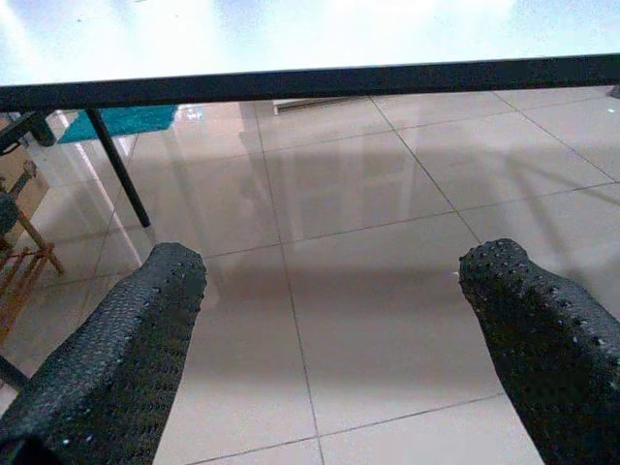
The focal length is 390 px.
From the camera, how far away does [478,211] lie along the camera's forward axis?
3.629 ft

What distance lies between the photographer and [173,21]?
1.234 ft

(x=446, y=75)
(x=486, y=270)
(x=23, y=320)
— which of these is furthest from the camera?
(x=23, y=320)

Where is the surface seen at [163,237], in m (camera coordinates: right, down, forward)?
(-0.419, 0.032, 1.130)

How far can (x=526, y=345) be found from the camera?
0.08m

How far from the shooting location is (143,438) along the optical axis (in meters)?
0.07

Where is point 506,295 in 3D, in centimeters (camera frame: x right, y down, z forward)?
(4.2, 1.5, 8.2)

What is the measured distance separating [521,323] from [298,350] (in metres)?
0.81

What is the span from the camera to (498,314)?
0.280 feet

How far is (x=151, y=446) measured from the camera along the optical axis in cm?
7.4

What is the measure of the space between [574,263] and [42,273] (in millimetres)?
1375

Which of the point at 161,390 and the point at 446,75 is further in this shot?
the point at 446,75

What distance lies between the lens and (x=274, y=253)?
105.3 centimetres

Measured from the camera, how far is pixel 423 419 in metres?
0.73

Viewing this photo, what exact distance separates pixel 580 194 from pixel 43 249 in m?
1.48

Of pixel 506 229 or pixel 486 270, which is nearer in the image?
pixel 486 270

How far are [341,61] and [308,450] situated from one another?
67.9cm

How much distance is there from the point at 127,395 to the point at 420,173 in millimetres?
1266

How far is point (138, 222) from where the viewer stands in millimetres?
1187

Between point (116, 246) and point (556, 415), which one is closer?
point (556, 415)

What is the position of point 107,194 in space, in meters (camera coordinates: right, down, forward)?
(-0.672, -0.107, 1.305)

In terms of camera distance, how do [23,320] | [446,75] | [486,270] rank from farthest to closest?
[23,320]
[446,75]
[486,270]
